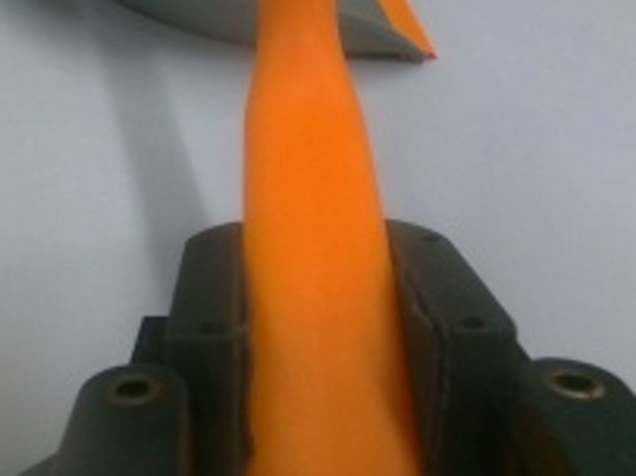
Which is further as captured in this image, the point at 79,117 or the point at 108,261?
the point at 79,117

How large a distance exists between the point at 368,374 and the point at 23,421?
9.4cm

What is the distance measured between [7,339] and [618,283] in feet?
0.538

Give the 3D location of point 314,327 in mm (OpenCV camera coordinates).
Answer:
(-1, 11, 85)

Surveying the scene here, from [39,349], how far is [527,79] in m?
0.192

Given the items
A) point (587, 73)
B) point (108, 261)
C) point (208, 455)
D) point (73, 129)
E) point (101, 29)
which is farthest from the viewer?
point (587, 73)

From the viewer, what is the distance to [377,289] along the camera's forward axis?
0.295ft

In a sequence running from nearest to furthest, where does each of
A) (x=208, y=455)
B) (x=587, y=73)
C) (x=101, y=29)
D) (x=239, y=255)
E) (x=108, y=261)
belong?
1. (x=208, y=455)
2. (x=239, y=255)
3. (x=108, y=261)
4. (x=101, y=29)
5. (x=587, y=73)

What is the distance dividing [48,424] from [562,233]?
152 mm

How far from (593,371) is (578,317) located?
12.2 cm

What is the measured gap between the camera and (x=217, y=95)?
0.716 feet

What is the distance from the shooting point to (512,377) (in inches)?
2.94

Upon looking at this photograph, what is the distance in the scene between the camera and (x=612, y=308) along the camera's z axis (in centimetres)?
19.4

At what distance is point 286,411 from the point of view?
0.080m

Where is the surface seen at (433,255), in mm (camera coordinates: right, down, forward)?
(16, 2, 96)

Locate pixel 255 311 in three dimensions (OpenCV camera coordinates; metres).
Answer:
(-0.008, 0.010, 0.088)

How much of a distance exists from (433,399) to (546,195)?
154mm

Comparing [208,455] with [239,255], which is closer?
[208,455]

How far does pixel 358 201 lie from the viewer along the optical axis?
0.308 feet

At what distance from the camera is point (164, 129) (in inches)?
8.04

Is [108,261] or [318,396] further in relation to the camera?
[108,261]

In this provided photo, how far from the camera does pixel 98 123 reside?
0.659 feet

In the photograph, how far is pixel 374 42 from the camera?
0.773 ft
